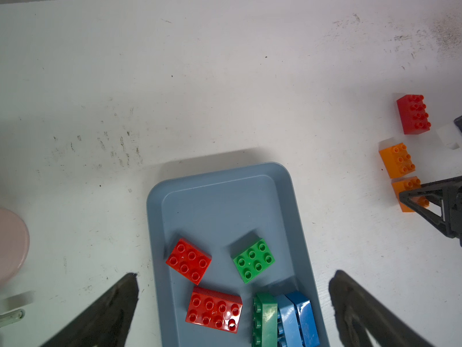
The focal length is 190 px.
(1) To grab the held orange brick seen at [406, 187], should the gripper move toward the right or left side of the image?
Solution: right
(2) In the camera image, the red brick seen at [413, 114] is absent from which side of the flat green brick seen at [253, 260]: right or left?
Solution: left
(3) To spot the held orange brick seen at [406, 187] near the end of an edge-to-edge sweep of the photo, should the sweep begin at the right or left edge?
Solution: left
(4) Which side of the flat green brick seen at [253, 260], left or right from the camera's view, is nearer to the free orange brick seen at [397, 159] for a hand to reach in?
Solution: right
